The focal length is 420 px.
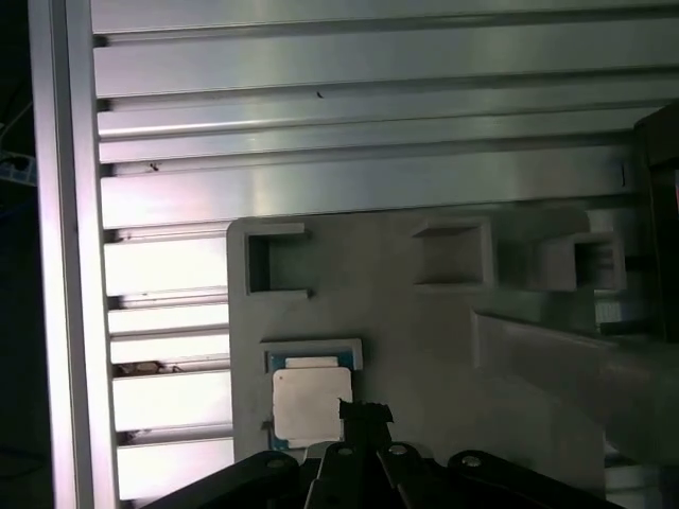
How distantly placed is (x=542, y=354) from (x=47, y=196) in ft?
0.91

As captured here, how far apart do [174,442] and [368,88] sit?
243mm

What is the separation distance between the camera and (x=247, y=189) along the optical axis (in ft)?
0.83

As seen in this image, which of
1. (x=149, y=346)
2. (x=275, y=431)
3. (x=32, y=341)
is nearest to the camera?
(x=275, y=431)

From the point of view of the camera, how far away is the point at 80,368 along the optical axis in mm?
246

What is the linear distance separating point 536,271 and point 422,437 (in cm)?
11.7

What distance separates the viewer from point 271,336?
24.3 centimetres

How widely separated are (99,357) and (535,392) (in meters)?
0.26

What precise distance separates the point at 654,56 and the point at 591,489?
10.66 inches

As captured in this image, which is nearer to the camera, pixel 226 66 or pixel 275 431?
pixel 275 431

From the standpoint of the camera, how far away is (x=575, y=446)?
249 millimetres

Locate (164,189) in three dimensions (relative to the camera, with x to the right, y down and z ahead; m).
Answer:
(-0.104, -0.043, 0.251)

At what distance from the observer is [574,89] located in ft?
0.86

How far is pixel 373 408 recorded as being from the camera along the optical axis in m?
0.15

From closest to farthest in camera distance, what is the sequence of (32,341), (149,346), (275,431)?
(275,431)
(149,346)
(32,341)

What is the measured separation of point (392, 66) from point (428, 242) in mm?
112

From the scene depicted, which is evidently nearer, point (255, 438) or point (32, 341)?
point (255, 438)

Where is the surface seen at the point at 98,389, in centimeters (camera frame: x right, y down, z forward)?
(-14.1, 7.6, 24.5)

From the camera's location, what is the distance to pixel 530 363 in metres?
0.18

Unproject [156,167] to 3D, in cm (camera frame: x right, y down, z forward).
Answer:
(-11.0, -5.7, 25.4)

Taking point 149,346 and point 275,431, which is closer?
point 275,431

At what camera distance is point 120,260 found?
249 millimetres

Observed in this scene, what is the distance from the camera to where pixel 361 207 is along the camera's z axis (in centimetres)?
25.3
